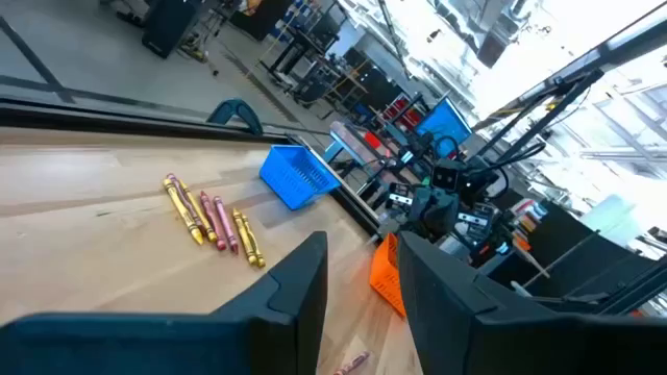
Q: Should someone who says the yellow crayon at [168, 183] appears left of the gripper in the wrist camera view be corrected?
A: no
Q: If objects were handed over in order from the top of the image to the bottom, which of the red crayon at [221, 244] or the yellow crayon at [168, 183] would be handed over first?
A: the yellow crayon
